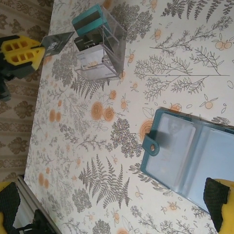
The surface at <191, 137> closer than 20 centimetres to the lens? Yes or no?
no

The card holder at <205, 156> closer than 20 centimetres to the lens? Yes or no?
no

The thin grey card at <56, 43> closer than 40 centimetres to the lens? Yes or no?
yes

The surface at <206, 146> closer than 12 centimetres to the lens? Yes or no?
no

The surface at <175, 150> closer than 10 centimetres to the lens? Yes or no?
no

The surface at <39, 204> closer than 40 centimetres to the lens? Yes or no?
no

